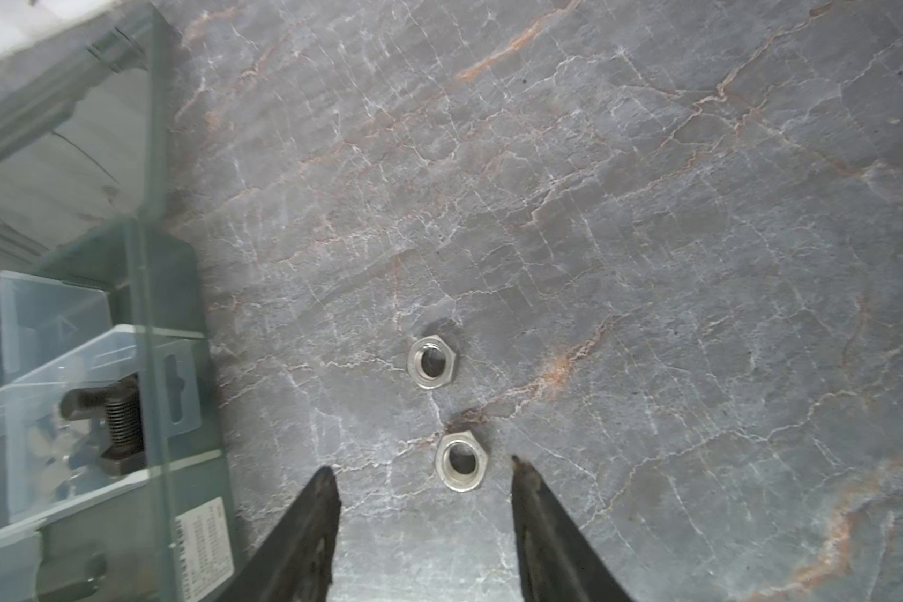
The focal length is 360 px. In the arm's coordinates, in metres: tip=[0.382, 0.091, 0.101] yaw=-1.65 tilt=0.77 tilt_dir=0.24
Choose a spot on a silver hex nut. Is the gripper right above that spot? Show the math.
Silver hex nut: at (459, 461)
Spot straight below the gripper: (468, 442)
Error right in the picture ~ -0.007 m
Error up in the picture ~ -0.011 m
Picture right, in the arm's axes = (cos(yaw), sin(yaw)) = (cos(-1.65), sin(-1.65)) = (-0.079, -0.997)
Picture up, in the arm's axes = (-sin(yaw), cos(yaw)) = (0.997, -0.079)
Move = error right * picture right + error up * picture up = -0.007 * (-0.079, -0.997) + (-0.011) * (0.997, -0.079) = (-0.010, 0.008) m
Goal = tip + move = (0.382, 0.091) + (-0.010, 0.008) = (0.372, 0.099) m
Distance to move = sqrt((-0.010)**2 + 0.008**2) = 0.013 m
Lined up (within 0.02 m)? 0.013 < 0.02, so yes
